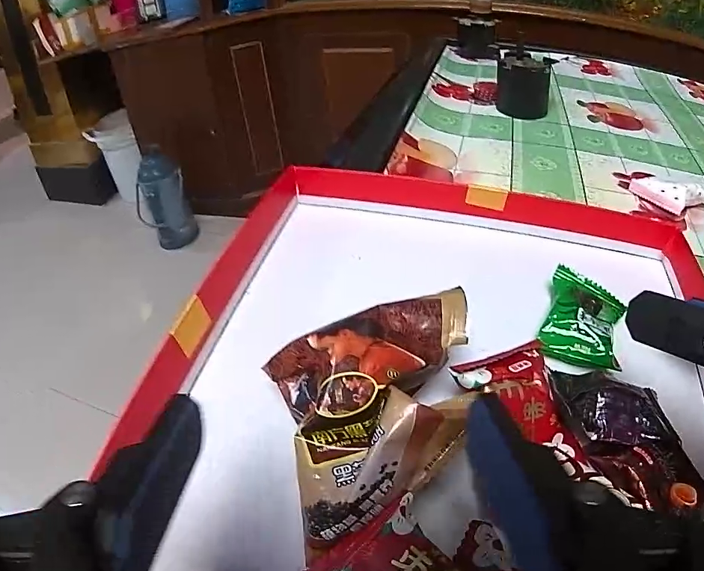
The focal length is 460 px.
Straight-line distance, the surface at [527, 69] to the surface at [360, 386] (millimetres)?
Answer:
396
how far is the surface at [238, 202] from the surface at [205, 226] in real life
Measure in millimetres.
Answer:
175
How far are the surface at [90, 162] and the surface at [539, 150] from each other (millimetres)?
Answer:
1952
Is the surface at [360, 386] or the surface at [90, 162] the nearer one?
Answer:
surface at [360, 386]
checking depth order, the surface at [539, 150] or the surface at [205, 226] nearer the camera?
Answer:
surface at [539, 150]
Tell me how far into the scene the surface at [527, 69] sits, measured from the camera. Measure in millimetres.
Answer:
400
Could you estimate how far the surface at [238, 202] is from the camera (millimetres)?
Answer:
1613
